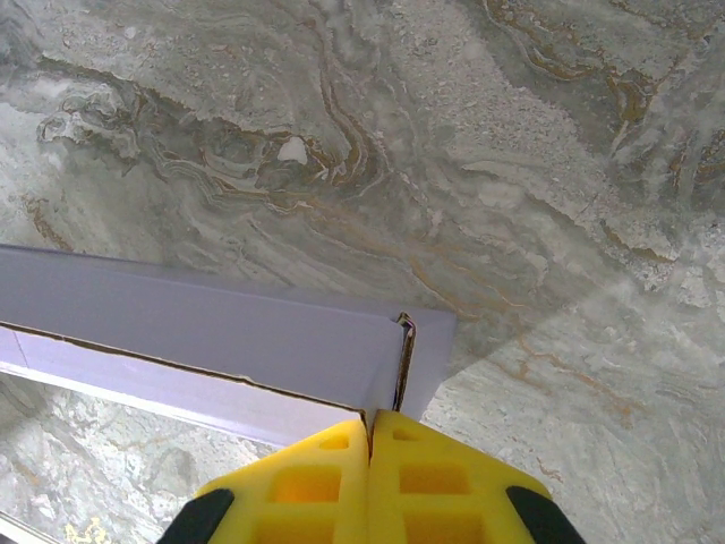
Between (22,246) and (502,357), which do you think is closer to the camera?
(502,357)

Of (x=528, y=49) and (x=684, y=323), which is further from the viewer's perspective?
(x=528, y=49)

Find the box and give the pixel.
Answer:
(204, 329)

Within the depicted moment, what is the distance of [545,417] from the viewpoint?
22.9cm

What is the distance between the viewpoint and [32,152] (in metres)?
0.349

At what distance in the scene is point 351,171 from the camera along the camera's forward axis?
0.276m

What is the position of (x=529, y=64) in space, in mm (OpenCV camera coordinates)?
(97, -122, 257)

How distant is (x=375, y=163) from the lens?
10.75 inches

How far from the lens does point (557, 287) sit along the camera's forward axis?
0.776 ft

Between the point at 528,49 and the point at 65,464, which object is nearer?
the point at 528,49

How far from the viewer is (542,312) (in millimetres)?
237

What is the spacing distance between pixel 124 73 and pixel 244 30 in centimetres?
10.3

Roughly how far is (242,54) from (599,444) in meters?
0.328

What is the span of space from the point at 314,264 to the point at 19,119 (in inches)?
11.39

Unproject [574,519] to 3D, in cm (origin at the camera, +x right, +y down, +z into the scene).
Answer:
(10.6, 12.4, 22.0)

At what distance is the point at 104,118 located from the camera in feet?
1.097

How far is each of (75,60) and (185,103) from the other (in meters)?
0.118

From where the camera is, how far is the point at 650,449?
0.215 m
